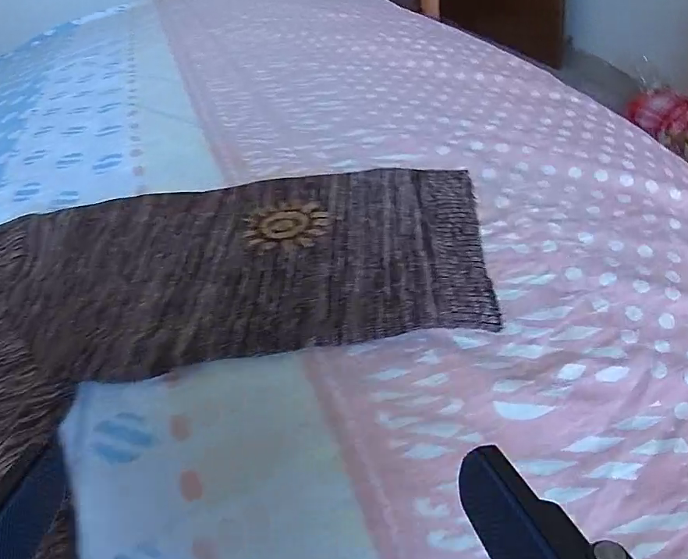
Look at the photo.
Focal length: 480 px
depth from camera for the surface at x=15, y=236
Options: 7.2 inches | 19.8 inches | 12.0 inches
Answer: 12.0 inches
depth from camera for the surface at x=370, y=261
Options: 19.6 inches | 2.9 inches | 10.4 inches | 5.5 inches
Answer: 10.4 inches
depth from camera for the surface at x=387, y=149
Options: 22.5 inches | 13.8 inches | 36.7 inches | 59.8 inches
Answer: 13.8 inches
depth from camera for the surface at x=1, y=44
Options: 145.7 inches | 93.0 inches | 59.4 inches | 37.9 inches
Answer: 59.4 inches
depth from camera for the surface at x=532, y=549
Options: 2.9 inches | 1.6 inches
Answer: 2.9 inches
